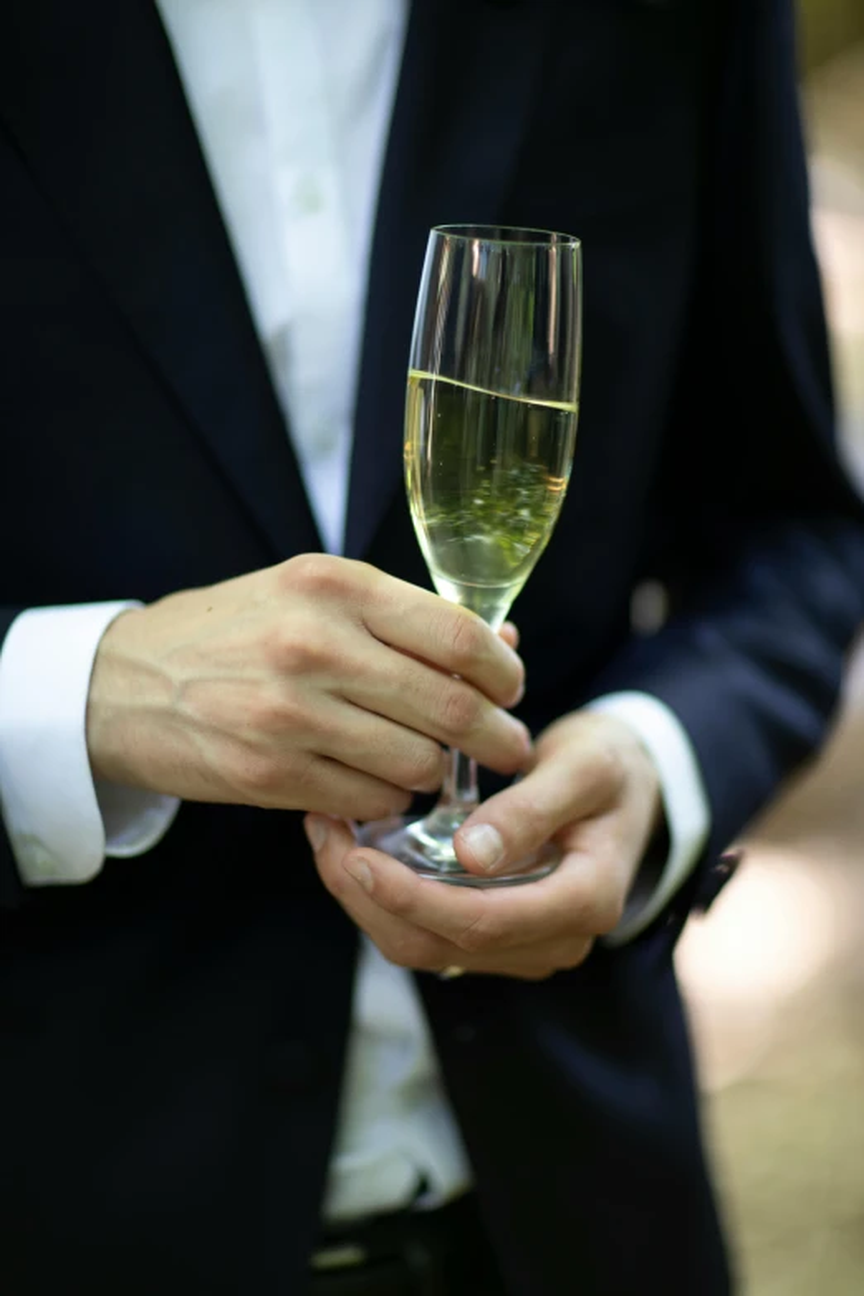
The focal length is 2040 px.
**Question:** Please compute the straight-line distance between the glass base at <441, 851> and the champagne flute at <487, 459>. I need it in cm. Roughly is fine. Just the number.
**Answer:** 14

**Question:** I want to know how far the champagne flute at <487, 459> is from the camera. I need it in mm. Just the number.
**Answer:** 643

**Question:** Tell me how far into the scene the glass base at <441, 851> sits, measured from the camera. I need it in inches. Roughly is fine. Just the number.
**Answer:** 27

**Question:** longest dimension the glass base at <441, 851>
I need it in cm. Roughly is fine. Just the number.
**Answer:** 7

